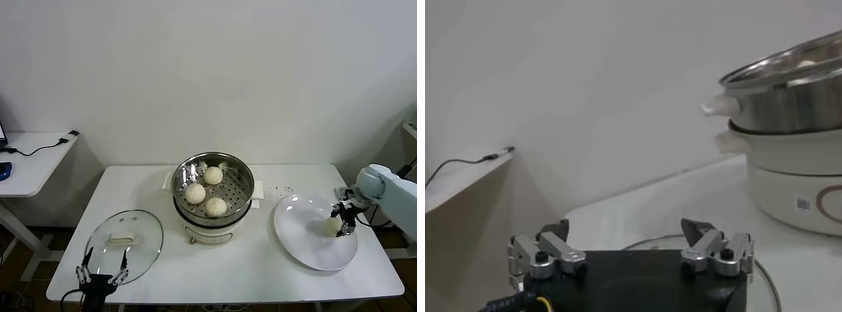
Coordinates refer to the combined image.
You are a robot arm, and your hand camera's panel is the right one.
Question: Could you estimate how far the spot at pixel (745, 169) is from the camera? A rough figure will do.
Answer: 0.65 m.

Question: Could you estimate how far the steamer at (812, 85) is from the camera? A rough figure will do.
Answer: 0.31 m.

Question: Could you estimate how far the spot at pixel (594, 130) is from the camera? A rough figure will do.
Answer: 0.74 m.

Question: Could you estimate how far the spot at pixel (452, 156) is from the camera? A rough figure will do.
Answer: 0.75 m.

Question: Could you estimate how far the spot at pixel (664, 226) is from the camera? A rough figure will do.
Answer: 0.53 m.

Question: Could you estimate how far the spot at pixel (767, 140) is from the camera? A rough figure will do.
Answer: 0.37 m.

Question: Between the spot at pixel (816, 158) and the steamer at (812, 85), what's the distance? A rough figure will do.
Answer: 0.08 m.

